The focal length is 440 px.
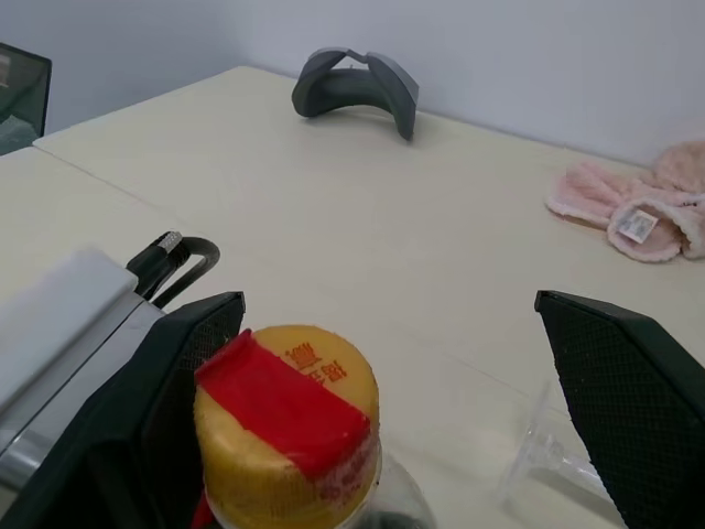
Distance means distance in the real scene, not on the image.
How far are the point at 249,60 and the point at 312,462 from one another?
833mm

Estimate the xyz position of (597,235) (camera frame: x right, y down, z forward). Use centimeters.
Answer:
(24.4, -2.8, 42.2)

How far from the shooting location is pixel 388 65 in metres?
0.519

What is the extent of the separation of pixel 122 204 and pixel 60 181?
97mm

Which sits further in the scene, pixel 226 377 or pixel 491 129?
pixel 491 129

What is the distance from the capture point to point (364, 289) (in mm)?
356

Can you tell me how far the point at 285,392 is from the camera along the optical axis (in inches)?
2.63

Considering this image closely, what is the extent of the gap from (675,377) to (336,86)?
59.6 centimetres

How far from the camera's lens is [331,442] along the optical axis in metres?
0.063

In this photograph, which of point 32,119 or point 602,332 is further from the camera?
point 32,119

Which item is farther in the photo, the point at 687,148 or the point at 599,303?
the point at 687,148

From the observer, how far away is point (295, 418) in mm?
63

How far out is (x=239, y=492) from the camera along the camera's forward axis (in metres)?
0.063

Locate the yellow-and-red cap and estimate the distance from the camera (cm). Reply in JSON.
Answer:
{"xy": [289, 424], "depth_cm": 6.2}

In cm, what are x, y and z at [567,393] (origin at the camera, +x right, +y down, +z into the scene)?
(4.5, 2.7, 8.9)

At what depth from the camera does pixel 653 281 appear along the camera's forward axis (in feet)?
1.221

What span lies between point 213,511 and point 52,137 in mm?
649

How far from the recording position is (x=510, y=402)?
0.916 ft
